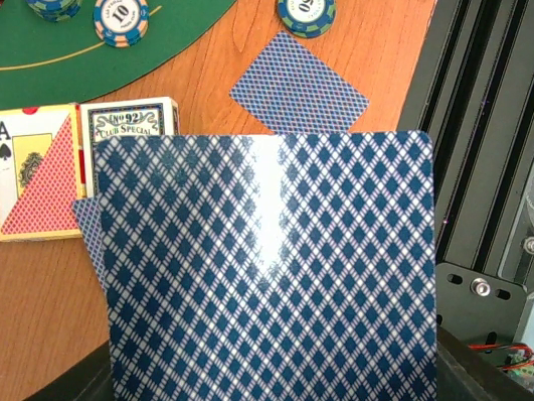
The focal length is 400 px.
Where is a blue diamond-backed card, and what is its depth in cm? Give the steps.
Pixel: (271, 266)
Opposite edges: (107, 290), (435, 284)
Apparent size = √((435 - 107)² + (290 - 284)²) = 328 px
True size ≈ 5.8 cm
Depth = focal length · true size / apparent size = 400 · 5.8 / 328 = 7.1 cm
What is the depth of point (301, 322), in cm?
7.0
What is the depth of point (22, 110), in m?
0.27
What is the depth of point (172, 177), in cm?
6.6
